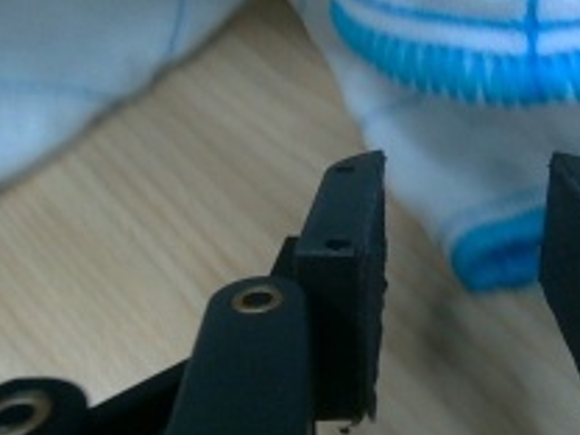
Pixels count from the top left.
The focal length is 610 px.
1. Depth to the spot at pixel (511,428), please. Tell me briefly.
Looks like 0.116 m.
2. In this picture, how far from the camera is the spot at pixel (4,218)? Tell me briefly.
Approximately 0.161 m.
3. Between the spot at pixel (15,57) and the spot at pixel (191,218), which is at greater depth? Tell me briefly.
The spot at pixel (15,57) is the more distant one.
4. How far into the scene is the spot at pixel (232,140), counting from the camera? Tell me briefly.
The depth is 0.161 m.
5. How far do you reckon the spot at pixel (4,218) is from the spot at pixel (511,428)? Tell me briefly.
Straight line: 0.126 m.
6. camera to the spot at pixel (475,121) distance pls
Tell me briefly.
Its depth is about 0.120 m.
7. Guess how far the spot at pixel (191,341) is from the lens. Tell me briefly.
The spot at pixel (191,341) sits about 0.136 m away.
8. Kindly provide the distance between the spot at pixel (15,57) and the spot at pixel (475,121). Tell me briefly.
Straight line: 0.127 m.
